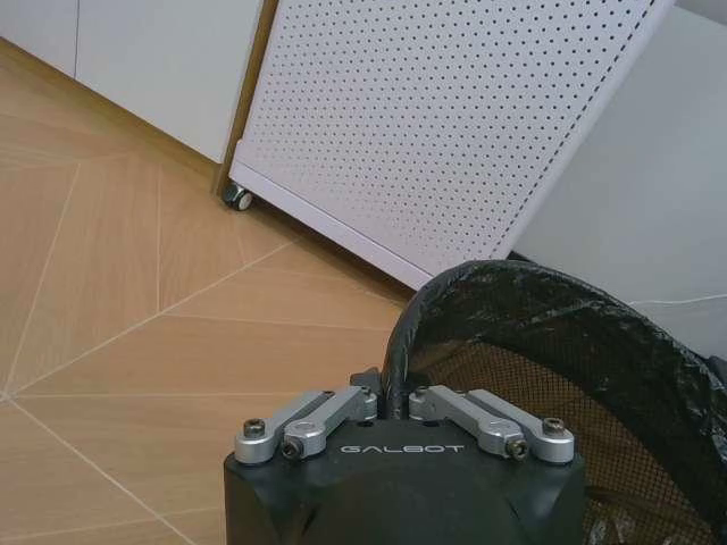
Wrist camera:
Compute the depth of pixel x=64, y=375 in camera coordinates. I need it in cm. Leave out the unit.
48.8
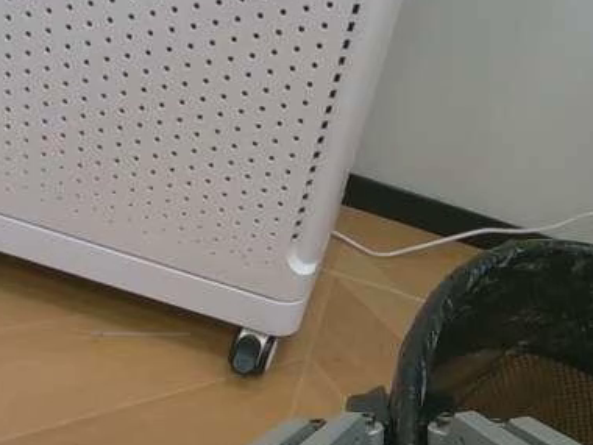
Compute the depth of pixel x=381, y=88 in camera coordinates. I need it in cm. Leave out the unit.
98.2
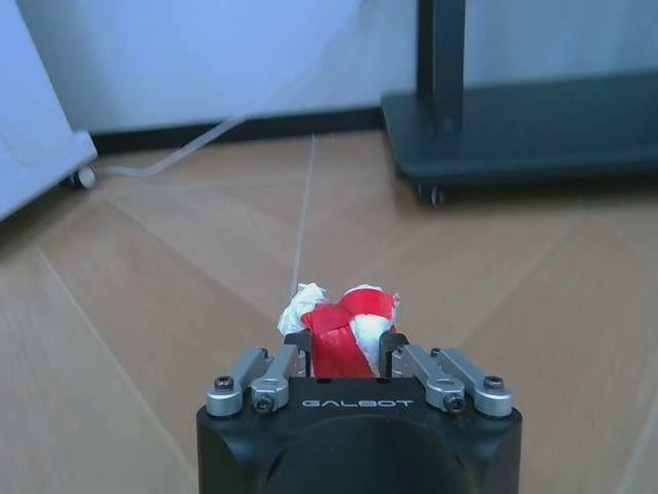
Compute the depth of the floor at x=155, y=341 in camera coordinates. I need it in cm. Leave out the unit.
40.8
